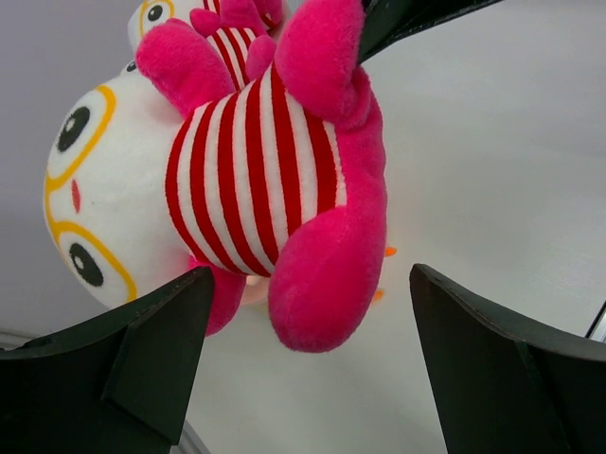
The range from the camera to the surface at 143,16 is forty-one centimetres.
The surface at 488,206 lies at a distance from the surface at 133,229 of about fifty-eight centimetres.
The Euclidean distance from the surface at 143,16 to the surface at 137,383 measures forty-five centimetres.
